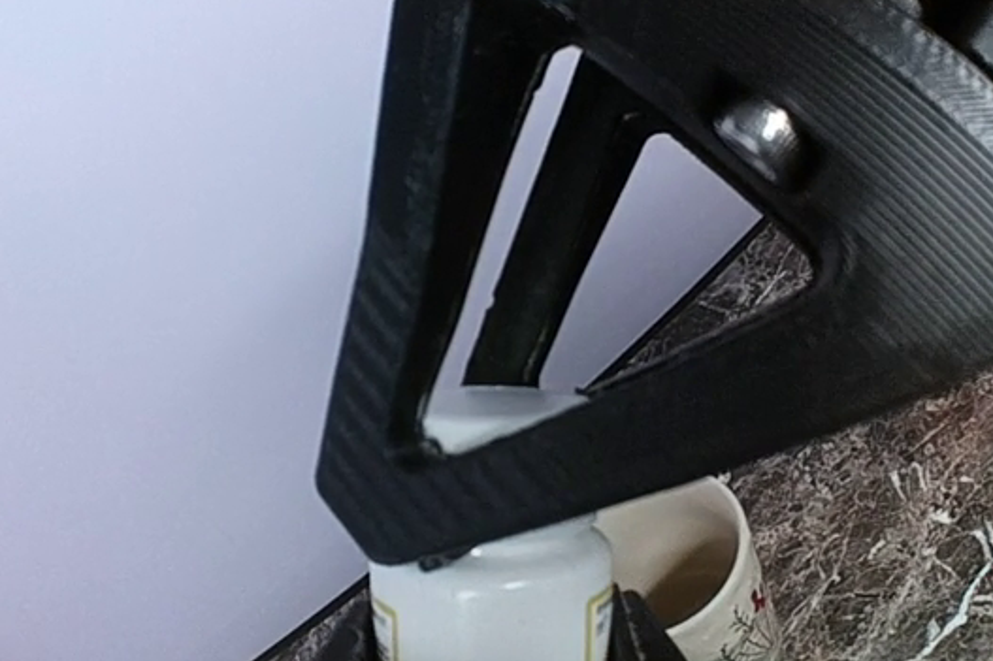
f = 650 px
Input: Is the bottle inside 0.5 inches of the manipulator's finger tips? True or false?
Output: False.
